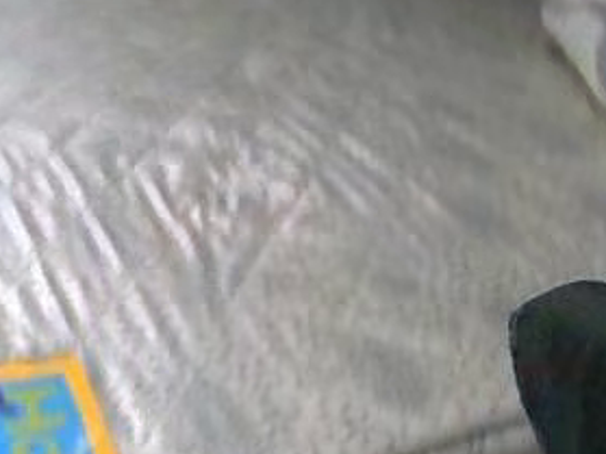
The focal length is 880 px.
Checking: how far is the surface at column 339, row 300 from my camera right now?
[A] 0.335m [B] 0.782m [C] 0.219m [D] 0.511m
B
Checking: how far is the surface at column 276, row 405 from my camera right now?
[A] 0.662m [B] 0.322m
A
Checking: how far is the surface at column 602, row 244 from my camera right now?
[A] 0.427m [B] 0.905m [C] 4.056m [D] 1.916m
B
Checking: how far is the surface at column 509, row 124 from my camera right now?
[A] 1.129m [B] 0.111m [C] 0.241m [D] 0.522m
A
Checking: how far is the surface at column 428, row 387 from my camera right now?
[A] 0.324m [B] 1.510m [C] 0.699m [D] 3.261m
C
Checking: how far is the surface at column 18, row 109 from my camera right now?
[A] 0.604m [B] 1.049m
B
